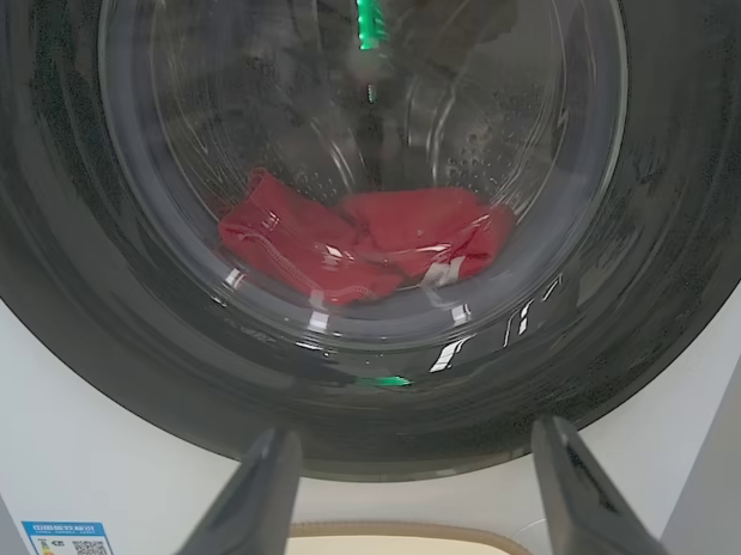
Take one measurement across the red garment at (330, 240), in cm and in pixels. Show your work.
Physical size: about 20.4 cm
Edge pixels: (220, 230), (495, 255)
Apparent size = sqrt((495 - 220)^2 + (255 - 230)^2) = 276 px
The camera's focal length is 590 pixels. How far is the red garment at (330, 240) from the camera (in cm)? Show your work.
Distance from the camera = focal length * physical size / apparent size = 590 * 20.4 / 276 = 43.6 cm
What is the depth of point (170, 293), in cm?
36.3
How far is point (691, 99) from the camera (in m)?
0.312
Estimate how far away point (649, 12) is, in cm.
29.6
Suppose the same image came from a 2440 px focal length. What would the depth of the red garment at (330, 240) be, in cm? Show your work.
Distance from the camera = focal length * physical size / apparent size = 2440 * 20.4 / 276 = 180.3 cm
